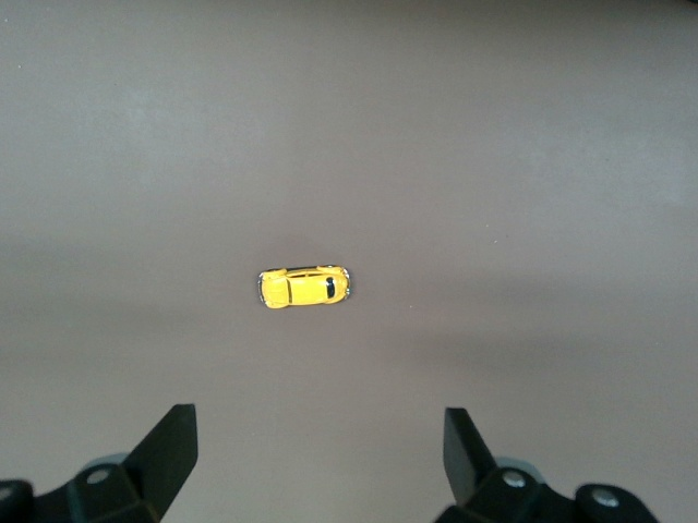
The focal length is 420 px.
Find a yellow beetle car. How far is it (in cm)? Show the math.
Location: (323, 283)
Endpoints: (258, 289), (350, 283)
Apparent size = √((350 − 258)² + (289 − 283)²) = 92 px
Real size ≈ 11.2 cm
Distance = focal length × real size ÷ apparent size = 420 × 11.2 ÷ 92 = 51.1 cm
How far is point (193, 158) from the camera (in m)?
0.511
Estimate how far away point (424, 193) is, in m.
0.520
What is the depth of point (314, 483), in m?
0.583
